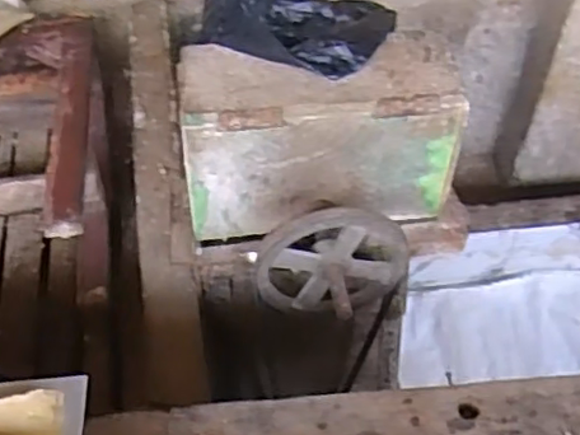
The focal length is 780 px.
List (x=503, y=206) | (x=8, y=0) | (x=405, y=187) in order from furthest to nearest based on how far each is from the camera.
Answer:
(x=503, y=206)
(x=8, y=0)
(x=405, y=187)

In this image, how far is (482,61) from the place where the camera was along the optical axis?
1877 mm

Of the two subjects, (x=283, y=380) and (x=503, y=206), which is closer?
(x=283, y=380)

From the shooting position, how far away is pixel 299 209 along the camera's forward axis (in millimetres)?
1046

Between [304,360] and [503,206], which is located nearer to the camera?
[304,360]

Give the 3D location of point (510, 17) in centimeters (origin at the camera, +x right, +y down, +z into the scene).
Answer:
(51.6, -46.9, 181.2)

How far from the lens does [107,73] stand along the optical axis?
1609 mm

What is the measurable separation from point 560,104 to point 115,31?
3.376 ft

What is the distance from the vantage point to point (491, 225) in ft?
5.679

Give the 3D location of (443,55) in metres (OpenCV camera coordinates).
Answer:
(0.193, -0.204, 0.973)

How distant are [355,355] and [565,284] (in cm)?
82.8

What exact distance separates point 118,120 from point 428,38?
78.3 cm

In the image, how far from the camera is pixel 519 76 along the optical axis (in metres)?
1.919

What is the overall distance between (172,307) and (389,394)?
426mm

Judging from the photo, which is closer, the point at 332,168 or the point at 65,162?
the point at 332,168

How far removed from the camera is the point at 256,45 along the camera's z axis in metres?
0.938

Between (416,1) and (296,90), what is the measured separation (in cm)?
92.5

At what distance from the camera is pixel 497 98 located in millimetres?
1984

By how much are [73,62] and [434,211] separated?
0.664 meters

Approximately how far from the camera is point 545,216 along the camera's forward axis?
1743 millimetres

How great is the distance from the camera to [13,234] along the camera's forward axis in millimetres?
1361

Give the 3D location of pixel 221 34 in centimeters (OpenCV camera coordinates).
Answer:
(-8.6, -23.0, 97.1)

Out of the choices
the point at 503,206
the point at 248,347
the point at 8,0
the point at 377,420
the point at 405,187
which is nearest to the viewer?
the point at 377,420
